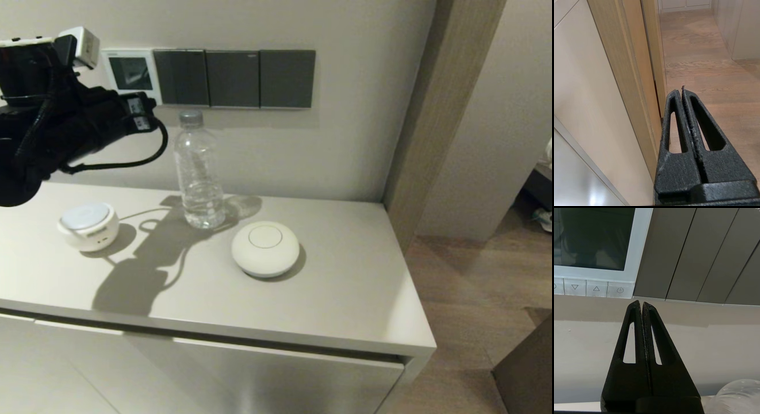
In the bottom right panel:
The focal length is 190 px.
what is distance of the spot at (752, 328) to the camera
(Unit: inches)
9.7
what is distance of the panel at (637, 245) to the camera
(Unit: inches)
4.9
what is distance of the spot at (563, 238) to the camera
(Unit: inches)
4.3
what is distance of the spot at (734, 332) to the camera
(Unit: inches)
9.7
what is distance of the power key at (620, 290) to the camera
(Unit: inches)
5.7
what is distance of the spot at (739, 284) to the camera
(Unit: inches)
6.9
